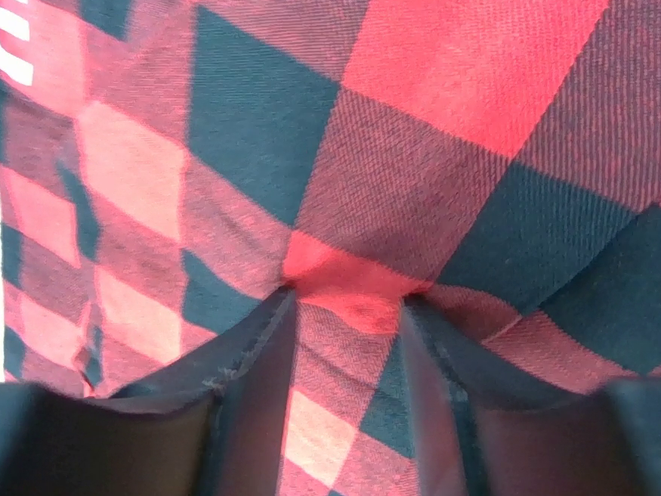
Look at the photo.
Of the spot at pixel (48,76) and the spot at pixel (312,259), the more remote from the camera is the spot at pixel (48,76).
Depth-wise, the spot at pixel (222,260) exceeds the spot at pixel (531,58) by 5.9 cm.
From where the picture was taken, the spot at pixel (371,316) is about 14.9 cm away.
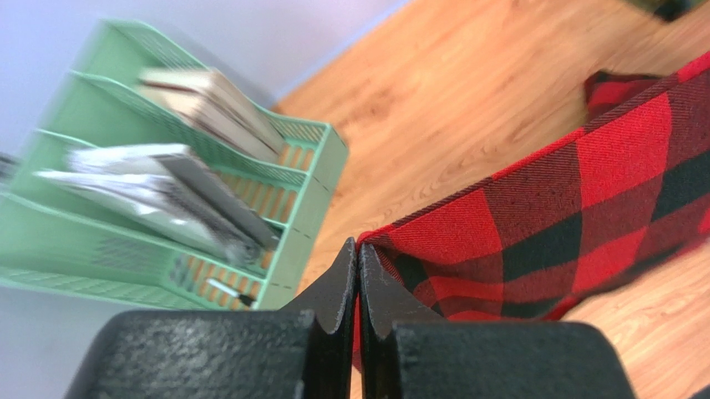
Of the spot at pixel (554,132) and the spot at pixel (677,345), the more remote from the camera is the spot at pixel (554,132).
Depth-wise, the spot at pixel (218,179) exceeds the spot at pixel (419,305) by 33.9 cm.
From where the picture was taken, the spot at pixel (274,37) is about 60.8 cm away.
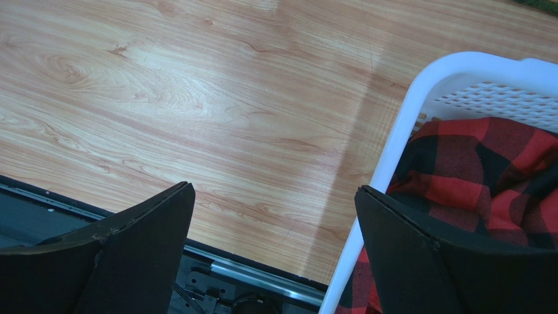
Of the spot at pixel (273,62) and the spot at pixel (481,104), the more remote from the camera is the spot at pixel (273,62).
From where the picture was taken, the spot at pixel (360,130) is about 30.9 cm away.
